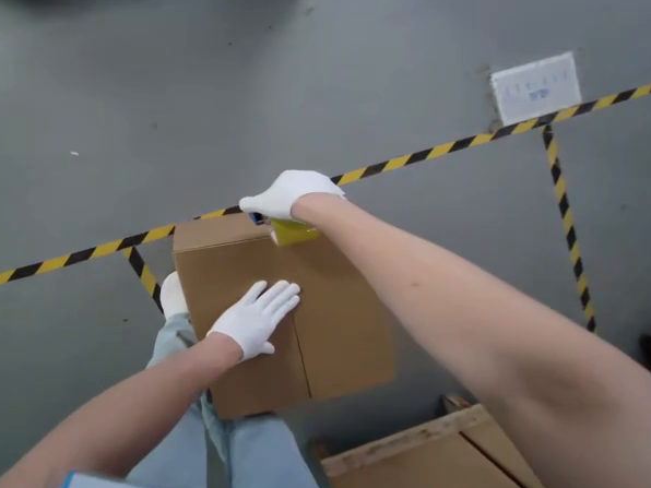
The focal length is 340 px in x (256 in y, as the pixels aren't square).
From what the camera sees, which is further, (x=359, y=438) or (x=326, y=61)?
(x=359, y=438)

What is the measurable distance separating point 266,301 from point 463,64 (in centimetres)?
109.0

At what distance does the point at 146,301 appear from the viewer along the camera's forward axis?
3.074 ft

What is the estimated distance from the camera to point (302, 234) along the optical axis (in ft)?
1.468

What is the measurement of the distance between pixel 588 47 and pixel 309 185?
1.410 metres

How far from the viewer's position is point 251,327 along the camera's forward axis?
0.532 metres

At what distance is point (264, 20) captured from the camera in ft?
2.806

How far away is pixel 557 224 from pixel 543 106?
56.8 centimetres

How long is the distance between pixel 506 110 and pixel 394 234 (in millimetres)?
1197

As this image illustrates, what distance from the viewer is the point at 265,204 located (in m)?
0.400

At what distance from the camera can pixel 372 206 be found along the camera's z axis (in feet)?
3.841

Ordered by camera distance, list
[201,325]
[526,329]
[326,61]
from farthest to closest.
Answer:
[326,61] → [201,325] → [526,329]

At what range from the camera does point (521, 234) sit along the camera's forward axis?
146.4 cm

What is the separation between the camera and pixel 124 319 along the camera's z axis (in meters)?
0.934

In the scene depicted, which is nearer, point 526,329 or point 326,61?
point 526,329

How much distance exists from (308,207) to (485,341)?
0.651ft

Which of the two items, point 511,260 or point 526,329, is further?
point 511,260

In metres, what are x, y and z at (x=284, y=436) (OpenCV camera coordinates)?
(-0.079, 0.464, 0.655)

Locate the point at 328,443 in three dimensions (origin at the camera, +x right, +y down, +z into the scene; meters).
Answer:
(-0.002, 0.980, 1.378)

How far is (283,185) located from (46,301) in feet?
2.971

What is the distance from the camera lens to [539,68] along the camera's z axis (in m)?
1.246

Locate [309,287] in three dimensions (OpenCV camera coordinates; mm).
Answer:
(-31, 101, 630)

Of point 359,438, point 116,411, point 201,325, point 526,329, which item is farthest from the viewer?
point 359,438
